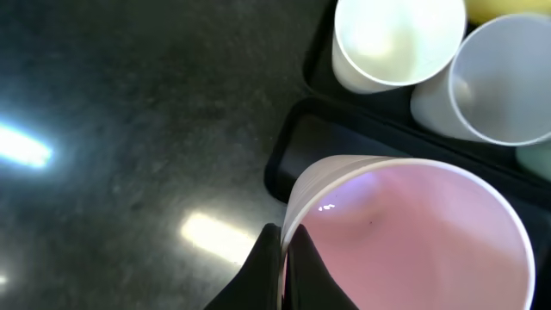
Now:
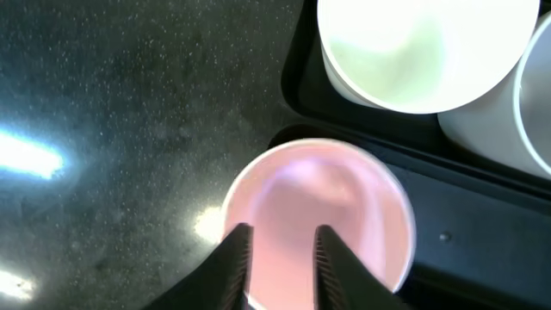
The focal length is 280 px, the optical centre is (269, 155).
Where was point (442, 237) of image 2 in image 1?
hidden
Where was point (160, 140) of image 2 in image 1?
[199, 108]
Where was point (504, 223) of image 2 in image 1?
hidden
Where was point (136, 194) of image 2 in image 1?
[174, 150]
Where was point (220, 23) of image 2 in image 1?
[256, 25]
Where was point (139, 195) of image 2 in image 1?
[176, 151]
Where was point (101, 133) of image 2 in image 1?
[150, 99]
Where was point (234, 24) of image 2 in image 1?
[266, 26]
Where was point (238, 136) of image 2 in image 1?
[261, 111]
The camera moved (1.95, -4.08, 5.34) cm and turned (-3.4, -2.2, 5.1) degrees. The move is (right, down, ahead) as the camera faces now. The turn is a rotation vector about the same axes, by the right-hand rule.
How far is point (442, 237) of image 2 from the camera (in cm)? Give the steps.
In image 1: hidden, so can't triangulate
Depth ≈ 18.4 cm
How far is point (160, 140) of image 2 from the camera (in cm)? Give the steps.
In image 1: (199, 108)
Lens distortion: small
With the camera's turn undone = (199, 108) rotated by (3.4, 2.2, -5.1) degrees = (205, 97)
Disparity in x = 205 - 160 = 45 px
Pixels from centre = 205 - 269 = -64 px
Depth = (focal length × move right - pixels from centre × move ahead) / disparity = (280 × 1.95 - (-64) × 5.34) / 45 = (546 - (-341.76)) / 45 = 887.76 / 45 = 19.7 cm
